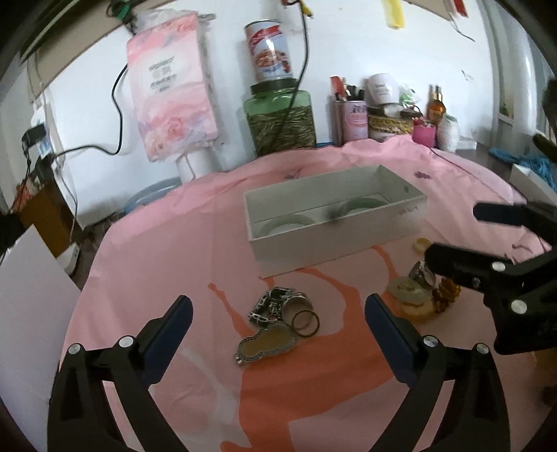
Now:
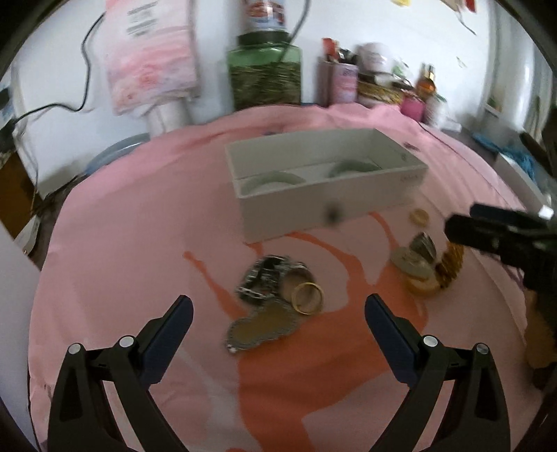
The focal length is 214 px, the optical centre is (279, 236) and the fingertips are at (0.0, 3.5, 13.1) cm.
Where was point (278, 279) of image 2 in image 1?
[282, 306]
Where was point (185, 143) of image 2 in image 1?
[211, 189]
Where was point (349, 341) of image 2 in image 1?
[340, 360]
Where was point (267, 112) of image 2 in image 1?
[284, 158]
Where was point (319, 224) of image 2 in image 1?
[325, 259]
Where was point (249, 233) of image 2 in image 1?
[263, 269]
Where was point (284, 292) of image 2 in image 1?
[286, 317]
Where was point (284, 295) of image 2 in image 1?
[286, 320]
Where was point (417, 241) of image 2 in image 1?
[415, 270]
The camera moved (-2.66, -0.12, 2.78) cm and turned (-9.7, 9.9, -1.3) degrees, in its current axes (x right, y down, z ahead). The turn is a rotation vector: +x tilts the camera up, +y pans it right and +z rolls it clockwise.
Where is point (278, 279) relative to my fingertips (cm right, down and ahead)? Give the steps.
Match in image 1: (282, 306)
Lens distortion: small
Without the rotation = (282, 306) rotated by (9.7, -9.9, 1.3) degrees = (244, 268)
Shift in x = 244 − 278 = -34 px
Pixels from centre = 244 − 279 = -35 px
Depth = (focal length × move right − pixels from centre × move ahead) / shift = (214 × (-2.66) − (-35) × 2.78) / (-34) = (-569.24 − (-97.3)) / (-34) = -471.94 / (-34) = 13.9 cm
Right of the camera = (x − centre x) × depth / focal length = (278 − 279) × 13.9 / 214 = -0.1 cm
Down from the camera = (y − centre y) × depth / focal length = (279 − 236) × 13.9 / 214 = 2.8 cm
Offset = (right, down, depth) − fingertips = (-0.1, 2.8, 13.9) − (0.0, 3.5, 13.1) = (-0.1, -0.7, 0.8) cm
Would closing now pinch that exact spot? maybe
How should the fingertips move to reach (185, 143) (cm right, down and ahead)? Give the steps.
Match in image 1: (211, 189)
Lens distortion: too large to triangulate
Depth by eye ≈ 25.5 cm
Right of the camera ≈ -12.8 cm
Down from the camera ≈ -12.7 cm
Offset = (right, down, depth) − fingertips = (-12.8, -12.7, 25.5) − (0.0, 3.5, 13.1) = (-12.8, -16.2, 12.4) cm
Would closing now pinch that exact spot? no
